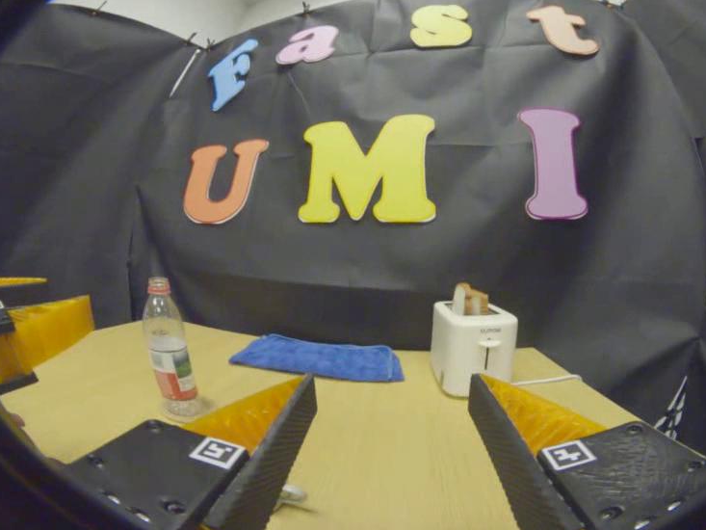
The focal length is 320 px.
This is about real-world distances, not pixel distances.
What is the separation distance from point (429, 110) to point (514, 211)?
1.239 feet

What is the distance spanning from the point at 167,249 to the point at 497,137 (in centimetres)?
113.2

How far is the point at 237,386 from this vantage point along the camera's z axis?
1.688 feet

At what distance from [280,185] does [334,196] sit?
185mm

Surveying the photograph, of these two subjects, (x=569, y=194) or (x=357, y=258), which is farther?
(x=357, y=258)

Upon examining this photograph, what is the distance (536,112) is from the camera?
0.608 m

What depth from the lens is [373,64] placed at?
0.794 meters

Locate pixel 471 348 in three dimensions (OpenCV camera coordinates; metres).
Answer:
(0.182, 0.147, 0.452)

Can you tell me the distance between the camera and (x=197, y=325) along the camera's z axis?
94.6 centimetres

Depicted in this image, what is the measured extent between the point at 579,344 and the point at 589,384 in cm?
14.0

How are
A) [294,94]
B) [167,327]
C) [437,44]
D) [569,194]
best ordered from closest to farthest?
[167,327] → [569,194] → [437,44] → [294,94]

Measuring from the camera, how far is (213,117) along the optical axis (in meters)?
1.061

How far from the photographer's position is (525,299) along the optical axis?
658 mm

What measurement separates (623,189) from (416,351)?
28.05 inches

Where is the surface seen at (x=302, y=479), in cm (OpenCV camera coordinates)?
(-6.5, 26.7, 27.0)

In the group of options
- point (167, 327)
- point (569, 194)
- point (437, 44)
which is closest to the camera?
point (167, 327)

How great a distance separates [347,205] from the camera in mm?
797

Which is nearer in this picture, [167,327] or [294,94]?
[167,327]

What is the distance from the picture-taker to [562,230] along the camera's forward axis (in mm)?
610

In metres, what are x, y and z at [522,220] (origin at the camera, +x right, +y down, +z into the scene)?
(0.380, -0.118, 0.637)

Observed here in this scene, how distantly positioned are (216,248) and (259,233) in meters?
0.178

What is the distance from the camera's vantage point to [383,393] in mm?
526

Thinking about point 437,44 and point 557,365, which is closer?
point 557,365
